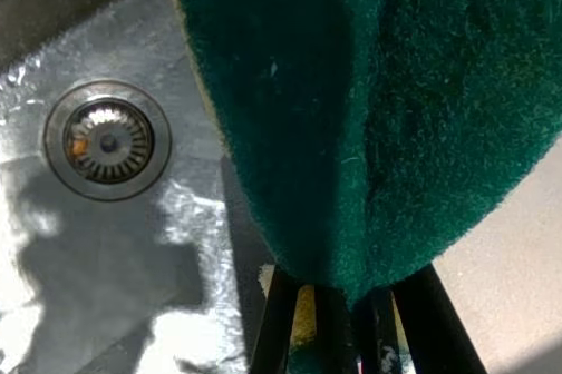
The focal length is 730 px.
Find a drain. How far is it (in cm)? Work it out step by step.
Pixel: (106, 130)
Opposite edges: (45, 140), (171, 140)
Size in the image = 171 − 45 = 126 px
True size ≈ 11.9 cm
Depth = focal length × true size / size in the image = 730 × 11.9 / 126 = 68.9 cm
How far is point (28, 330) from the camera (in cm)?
66.4
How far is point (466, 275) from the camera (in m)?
0.489
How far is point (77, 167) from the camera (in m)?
0.697
